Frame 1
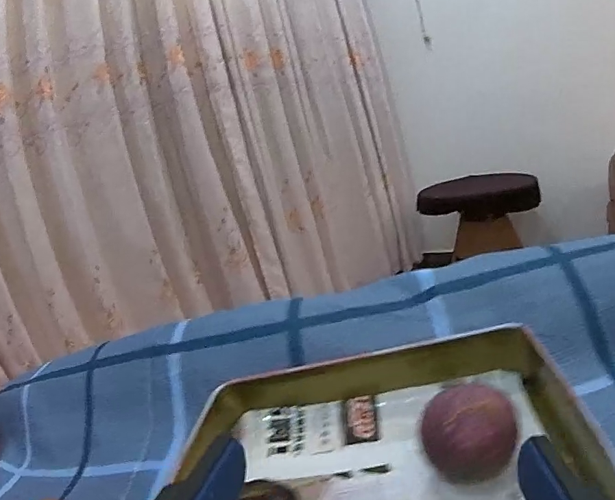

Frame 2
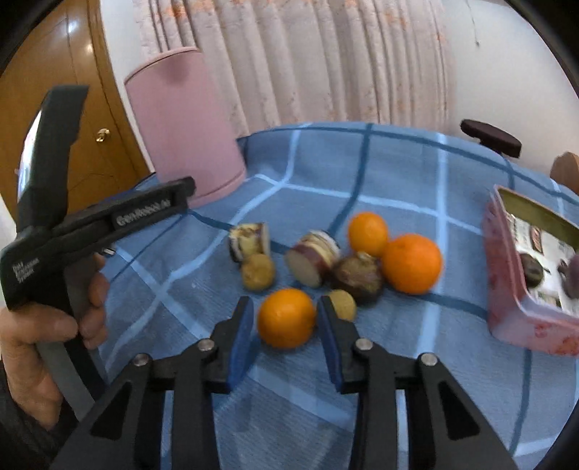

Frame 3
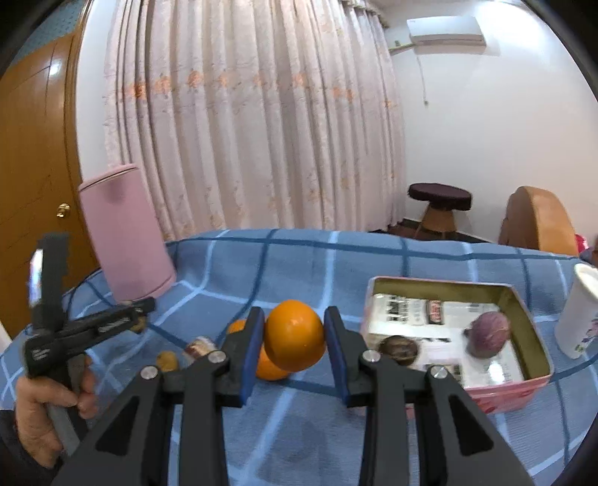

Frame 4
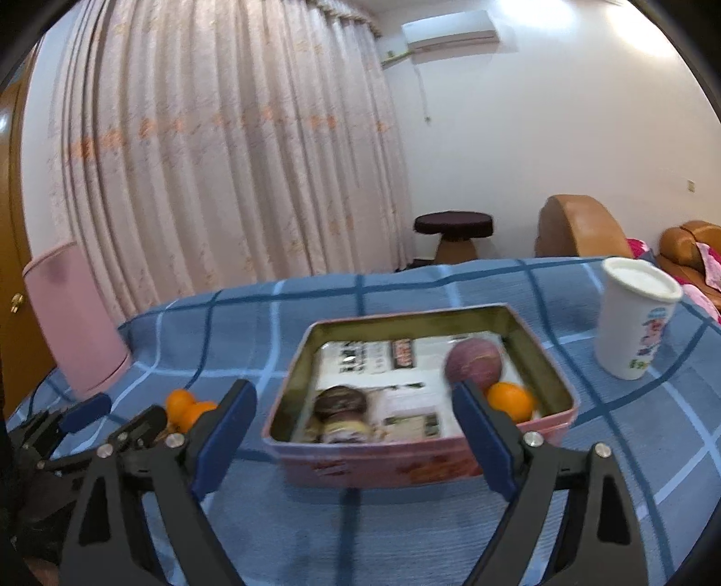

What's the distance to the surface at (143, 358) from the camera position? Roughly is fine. about 0.34m
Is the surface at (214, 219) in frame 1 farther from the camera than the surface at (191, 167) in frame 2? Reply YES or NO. YES
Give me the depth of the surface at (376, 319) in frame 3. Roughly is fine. about 0.25m
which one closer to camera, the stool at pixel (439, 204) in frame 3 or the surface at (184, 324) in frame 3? the surface at (184, 324) in frame 3
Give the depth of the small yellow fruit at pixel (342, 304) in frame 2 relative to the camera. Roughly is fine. about 0.12m
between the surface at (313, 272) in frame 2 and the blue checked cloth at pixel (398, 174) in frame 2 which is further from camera the blue checked cloth at pixel (398, 174) in frame 2
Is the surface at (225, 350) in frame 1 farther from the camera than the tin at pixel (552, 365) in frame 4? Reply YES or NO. YES
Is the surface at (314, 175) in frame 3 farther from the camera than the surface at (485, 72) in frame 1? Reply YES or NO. NO
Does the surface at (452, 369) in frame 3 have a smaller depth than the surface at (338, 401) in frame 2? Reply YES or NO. NO
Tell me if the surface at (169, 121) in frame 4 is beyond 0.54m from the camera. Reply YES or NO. YES
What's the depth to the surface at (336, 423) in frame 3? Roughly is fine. about 0.15m
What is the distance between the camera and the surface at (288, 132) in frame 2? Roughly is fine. about 0.30m
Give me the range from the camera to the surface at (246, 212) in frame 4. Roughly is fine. about 1.17m
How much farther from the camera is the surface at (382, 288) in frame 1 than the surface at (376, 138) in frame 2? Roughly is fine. 0.07m
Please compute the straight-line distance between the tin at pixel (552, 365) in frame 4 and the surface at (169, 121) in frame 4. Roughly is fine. about 1.35m
